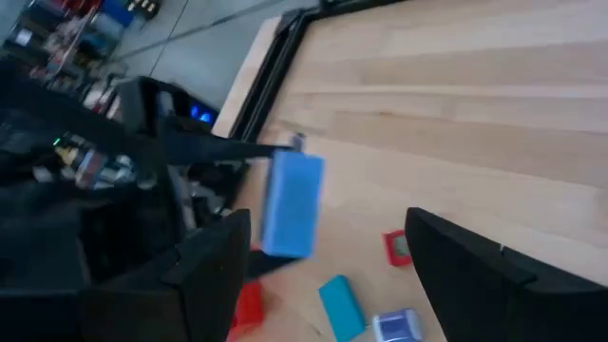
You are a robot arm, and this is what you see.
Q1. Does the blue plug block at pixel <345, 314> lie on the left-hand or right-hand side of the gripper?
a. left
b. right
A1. b

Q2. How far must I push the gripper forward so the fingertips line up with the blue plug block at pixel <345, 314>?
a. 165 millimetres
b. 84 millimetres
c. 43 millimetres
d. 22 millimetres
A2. a

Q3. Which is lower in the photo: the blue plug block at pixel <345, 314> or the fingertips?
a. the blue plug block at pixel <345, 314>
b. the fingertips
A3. a

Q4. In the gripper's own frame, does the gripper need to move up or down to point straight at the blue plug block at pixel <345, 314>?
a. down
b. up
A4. a

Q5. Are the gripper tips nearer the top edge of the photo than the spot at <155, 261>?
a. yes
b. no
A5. a

